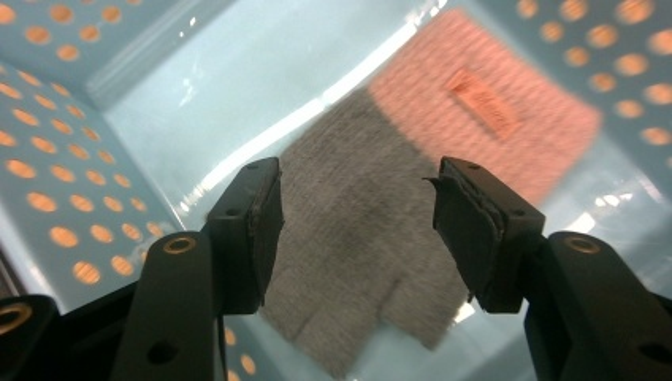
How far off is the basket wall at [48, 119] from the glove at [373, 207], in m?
Just about 0.154 m.

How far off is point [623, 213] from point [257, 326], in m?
Just about 0.186 m.

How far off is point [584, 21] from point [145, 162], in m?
Just about 0.230 m.

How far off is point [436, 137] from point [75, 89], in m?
Just about 0.195 m.

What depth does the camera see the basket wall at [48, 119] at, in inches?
That's 6.0 in.

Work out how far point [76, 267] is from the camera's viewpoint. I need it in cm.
11.2 cm, roughly.

